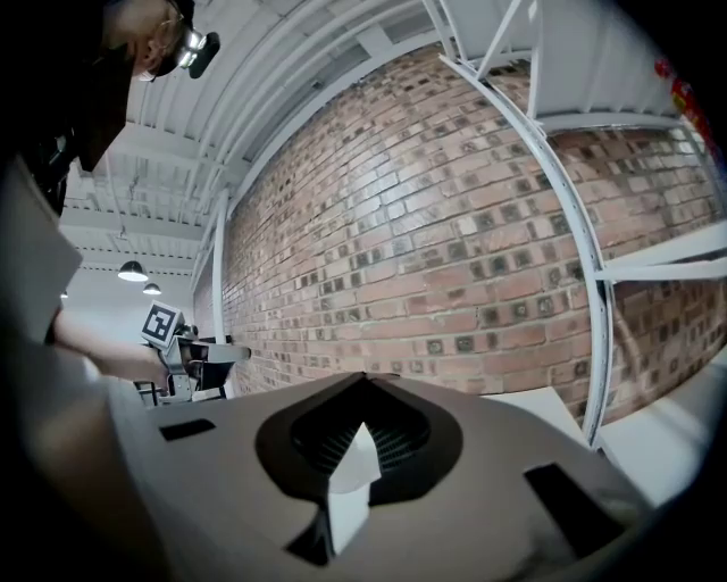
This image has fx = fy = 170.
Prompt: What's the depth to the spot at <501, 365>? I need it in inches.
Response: 13.6 inches.

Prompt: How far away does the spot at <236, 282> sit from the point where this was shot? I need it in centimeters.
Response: 136.0 centimeters.

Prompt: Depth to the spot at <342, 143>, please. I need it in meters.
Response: 0.675 meters.

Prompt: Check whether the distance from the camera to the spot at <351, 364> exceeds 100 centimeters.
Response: No.

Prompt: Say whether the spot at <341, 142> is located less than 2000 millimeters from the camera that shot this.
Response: Yes.

